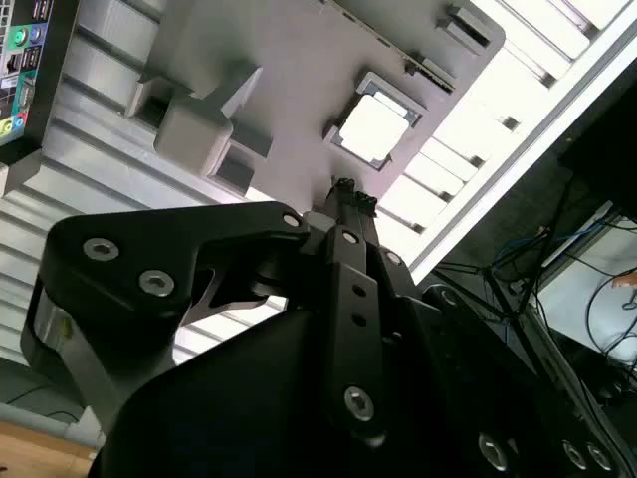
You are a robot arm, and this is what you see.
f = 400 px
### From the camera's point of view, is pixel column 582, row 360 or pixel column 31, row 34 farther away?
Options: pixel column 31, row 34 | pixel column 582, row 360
pixel column 582, row 360

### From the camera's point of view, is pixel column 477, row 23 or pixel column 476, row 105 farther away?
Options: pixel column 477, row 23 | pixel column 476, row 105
pixel column 476, row 105

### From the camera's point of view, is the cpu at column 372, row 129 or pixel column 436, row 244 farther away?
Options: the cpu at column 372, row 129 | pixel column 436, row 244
pixel column 436, row 244

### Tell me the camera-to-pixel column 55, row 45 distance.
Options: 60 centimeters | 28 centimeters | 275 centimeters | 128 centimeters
28 centimeters

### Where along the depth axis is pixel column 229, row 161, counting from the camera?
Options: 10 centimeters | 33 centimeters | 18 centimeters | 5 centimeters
33 centimeters

